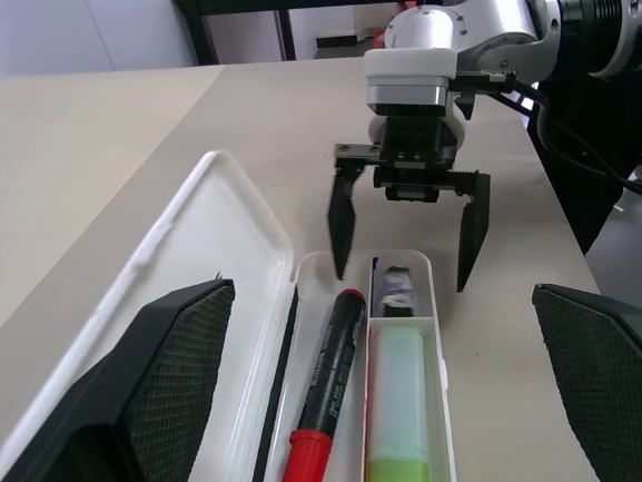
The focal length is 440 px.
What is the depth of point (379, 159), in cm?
26.6
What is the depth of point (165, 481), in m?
0.066
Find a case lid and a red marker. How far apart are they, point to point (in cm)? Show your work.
Case lid: pixel (218, 228), depth ≈ 22.6 cm
Red marker: pixel (313, 436), depth ≈ 21.1 cm
Difference in the image plane ≈ 11.3 cm
Depth difference = 22.6 − 21.1 = 1.5 cm
Distance = √(difference in the image plane² + depth difference²) = √(11.3² + 1.5²) = 11.4 cm
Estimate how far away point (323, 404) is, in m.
0.221
